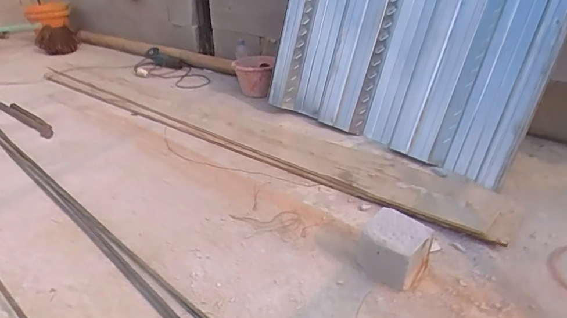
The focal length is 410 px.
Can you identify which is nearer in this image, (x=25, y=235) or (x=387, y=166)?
(x=25, y=235)

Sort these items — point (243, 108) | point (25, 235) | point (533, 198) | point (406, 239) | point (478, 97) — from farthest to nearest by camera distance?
point (243, 108)
point (478, 97)
point (533, 198)
point (25, 235)
point (406, 239)

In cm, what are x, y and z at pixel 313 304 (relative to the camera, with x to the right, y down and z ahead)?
(6.8, 32.8, 93.0)

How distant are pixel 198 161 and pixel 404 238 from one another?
938mm

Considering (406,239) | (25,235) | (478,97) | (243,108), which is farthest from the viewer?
(243,108)

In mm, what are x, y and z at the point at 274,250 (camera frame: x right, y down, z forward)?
(-25, 255, 1153)

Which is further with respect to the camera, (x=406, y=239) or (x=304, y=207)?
(x=304, y=207)

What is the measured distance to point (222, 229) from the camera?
4.137ft

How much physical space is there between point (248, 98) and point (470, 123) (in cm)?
117.8

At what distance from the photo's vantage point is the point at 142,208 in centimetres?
135.6

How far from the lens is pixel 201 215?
4.365 feet

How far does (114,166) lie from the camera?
163.1 cm

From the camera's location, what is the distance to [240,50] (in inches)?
102.70

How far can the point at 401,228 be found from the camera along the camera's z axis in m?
0.96

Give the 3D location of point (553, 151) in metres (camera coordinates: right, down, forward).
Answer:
(0.997, -0.027, 1.529)

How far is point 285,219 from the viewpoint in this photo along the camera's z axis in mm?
1290

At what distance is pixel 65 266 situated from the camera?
1045 mm

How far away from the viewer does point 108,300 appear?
3.103 ft

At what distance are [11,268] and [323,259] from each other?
30.71 inches

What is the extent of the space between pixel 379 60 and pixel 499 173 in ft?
2.12

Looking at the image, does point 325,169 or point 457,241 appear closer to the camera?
point 457,241

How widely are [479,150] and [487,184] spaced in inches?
4.93

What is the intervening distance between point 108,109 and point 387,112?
1558 mm
